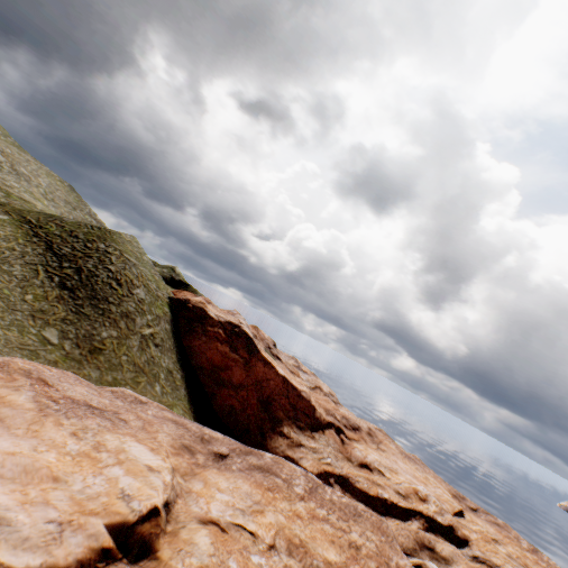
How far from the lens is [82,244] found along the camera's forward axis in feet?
126

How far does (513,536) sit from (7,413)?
67.7 metres

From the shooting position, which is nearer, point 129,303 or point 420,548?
point 420,548

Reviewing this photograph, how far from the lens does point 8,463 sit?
17.0 meters

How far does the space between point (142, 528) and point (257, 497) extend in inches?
377

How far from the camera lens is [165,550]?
17997mm

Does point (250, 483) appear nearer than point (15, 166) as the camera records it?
Yes

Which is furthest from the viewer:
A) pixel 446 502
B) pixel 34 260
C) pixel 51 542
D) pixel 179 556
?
pixel 446 502

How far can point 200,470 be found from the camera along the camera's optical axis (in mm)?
25262

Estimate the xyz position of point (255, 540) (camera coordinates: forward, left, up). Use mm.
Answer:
(22121, 1508, -14558)

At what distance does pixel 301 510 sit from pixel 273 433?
15043mm

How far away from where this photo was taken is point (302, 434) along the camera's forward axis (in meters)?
43.8

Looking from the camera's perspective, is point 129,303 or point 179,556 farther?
point 129,303

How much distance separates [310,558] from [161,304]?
1115 inches

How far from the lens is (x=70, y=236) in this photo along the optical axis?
38.1m

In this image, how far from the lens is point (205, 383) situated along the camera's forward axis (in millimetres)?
41703

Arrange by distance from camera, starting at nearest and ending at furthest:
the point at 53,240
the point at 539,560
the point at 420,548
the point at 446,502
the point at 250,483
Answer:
the point at 250,483 < the point at 420,548 < the point at 53,240 < the point at 446,502 < the point at 539,560

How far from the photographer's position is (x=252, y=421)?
40.3m

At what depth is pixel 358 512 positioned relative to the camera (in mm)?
28282

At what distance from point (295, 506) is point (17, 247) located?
31.2 m

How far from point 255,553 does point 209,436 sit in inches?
365

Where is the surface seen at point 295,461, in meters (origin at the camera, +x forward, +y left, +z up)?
(39.49, -1.44, -18.48)

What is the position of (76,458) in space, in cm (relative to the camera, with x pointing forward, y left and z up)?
(1918, 998, -839)
